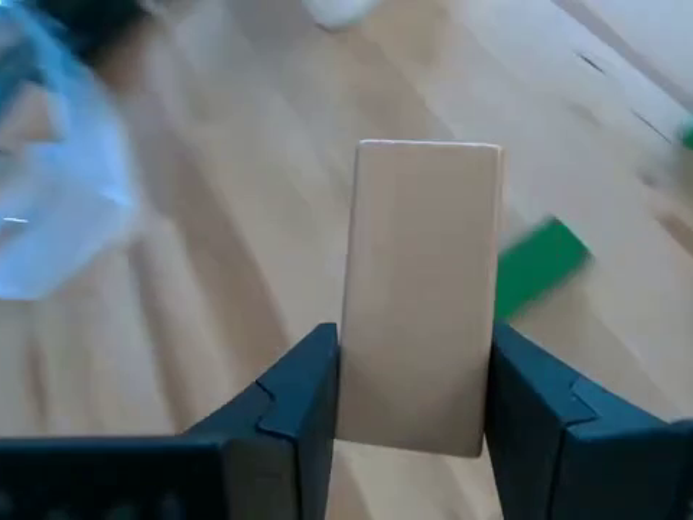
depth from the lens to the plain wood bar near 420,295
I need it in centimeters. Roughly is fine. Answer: 9 centimeters
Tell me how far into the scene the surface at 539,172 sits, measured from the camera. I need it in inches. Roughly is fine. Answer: 9 inches
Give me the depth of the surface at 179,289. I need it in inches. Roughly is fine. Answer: 12 inches
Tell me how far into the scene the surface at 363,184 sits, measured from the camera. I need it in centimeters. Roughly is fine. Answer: 10 centimeters
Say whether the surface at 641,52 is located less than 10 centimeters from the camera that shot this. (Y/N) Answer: N
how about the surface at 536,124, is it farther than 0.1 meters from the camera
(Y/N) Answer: Y
